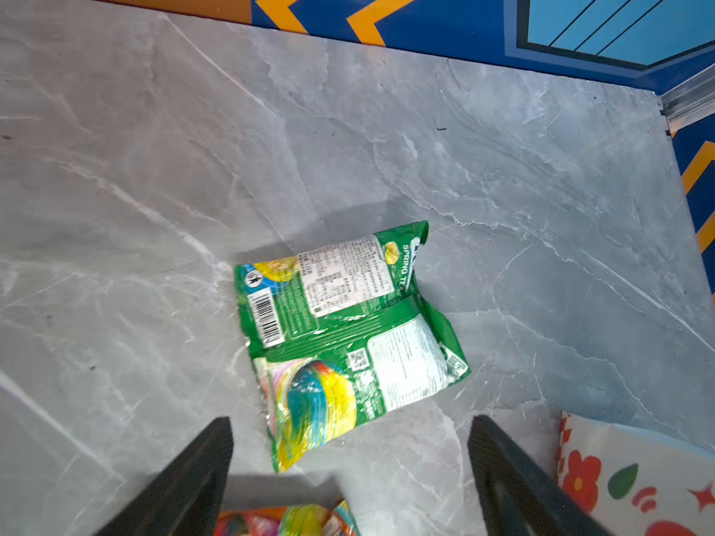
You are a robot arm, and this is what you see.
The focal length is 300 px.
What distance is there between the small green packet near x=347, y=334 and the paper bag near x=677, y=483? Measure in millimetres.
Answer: Roughly 201 millimetres in a straight line.
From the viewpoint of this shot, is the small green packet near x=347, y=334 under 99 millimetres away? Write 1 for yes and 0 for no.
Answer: 0
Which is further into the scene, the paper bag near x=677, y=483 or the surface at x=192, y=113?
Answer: The farther one is the surface at x=192, y=113.
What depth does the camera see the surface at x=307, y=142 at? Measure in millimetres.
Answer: It's about 256 millimetres away.
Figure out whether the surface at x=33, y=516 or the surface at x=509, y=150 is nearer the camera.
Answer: Closer: the surface at x=33, y=516
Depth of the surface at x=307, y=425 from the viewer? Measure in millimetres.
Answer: 207 millimetres, roughly.
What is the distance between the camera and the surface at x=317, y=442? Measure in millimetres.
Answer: Its depth is about 210 millimetres.
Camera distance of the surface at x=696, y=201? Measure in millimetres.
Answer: Roughly 444 millimetres.
